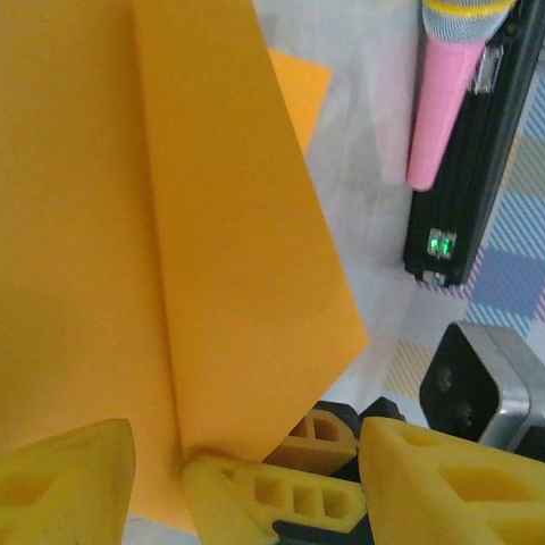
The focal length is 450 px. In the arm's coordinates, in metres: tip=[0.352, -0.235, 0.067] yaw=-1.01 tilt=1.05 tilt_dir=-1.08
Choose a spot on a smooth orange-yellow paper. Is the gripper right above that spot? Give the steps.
Smooth orange-yellow paper: at (265, 324)
Spot straight below the gripper: (87, 369)
Gap right in the image: about 0.032 m
Gap up in the image: about 0.006 m
Image right, in the arm's axes = (cos(yaw), sin(yaw)) = (cos(-1.01), sin(-1.01)) = (0.532, -0.847)
Image up, in the arm's axes = (-sin(yaw), cos(yaw)) = (0.847, 0.532)
Move = gap right * image right + gap up * image up = 0.032 * (0.532, -0.847) + 0.006 * (0.847, 0.532) = (0.022, -0.024) m
Goal = tip + move = (0.352, -0.235) + (0.022, -0.024) = (0.374, -0.259) m
Distance to move = sqrt(0.022^2 + (-0.024)^2) = 0.033 m
Lined up (within 0.02 m)? 0.033 >= 0.02, so no
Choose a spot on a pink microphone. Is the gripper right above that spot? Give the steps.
Pink microphone: at (459, 25)
Spot straight below the gripper: (87, 369)
Gap right in the image: about 0.263 m
Gap up in the image: about 0.076 m
Image right, in the arm's axes = (cos(yaw), sin(yaw)) = (cos(-1.01), sin(-1.01)) = (0.532, -0.847)
Image up, in the arm's axes = (-sin(yaw), cos(yaw)) = (0.847, 0.532)
Move = gap right * image right + gap up * image up = 0.263 * (0.532, -0.847) + 0.076 * (0.847, 0.532) = (0.204, -0.182) m
Goal = tip + move = (0.352, -0.235) + (0.204, -0.182) = (0.556, -0.417) m
Distance to move = sqrt(0.204^2 + (-0.182)^2) = 0.273 m
Lined up (within 0.02 m)? 0.273 >= 0.02, so no
